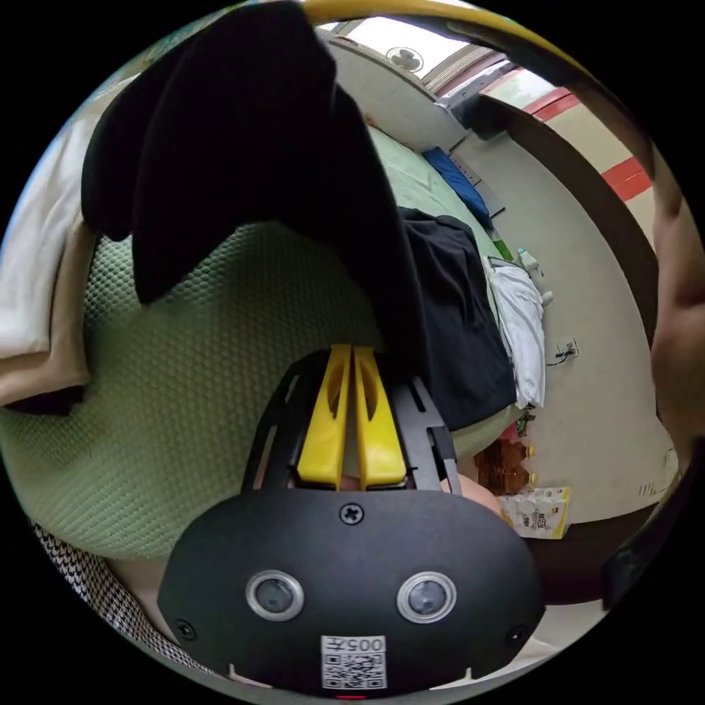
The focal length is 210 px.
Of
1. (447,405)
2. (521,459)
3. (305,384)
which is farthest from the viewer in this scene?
(521,459)

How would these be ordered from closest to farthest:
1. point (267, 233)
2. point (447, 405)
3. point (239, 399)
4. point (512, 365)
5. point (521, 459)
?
point (239, 399) < point (267, 233) < point (447, 405) < point (512, 365) < point (521, 459)

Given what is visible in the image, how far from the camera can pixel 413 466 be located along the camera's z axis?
0.065m

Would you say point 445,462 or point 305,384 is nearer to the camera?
point 445,462

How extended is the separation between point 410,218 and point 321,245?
0.625ft

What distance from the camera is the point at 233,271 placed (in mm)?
130

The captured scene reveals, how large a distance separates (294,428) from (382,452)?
3.4cm

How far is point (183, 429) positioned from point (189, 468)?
0.025 metres

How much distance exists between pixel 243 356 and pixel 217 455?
0.065 meters

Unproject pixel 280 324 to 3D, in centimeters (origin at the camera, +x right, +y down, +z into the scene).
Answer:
(-5.4, -2.4, 13.9)

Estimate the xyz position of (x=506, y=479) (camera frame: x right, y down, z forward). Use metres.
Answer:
(0.828, 0.666, 0.836)

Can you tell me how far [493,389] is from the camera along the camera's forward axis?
256mm

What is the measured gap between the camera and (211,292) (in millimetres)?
119

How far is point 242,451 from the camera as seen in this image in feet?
0.357

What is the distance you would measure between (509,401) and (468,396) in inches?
5.77

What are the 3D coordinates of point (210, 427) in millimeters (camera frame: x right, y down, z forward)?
(-89, 42, 103)

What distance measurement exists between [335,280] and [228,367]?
0.111m

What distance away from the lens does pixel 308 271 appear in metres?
0.160

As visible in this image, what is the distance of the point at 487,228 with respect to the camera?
2.986ft

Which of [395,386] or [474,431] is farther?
[474,431]

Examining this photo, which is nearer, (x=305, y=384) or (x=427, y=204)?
(x=305, y=384)

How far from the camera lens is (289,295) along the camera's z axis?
0.148 metres

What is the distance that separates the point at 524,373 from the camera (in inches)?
13.25
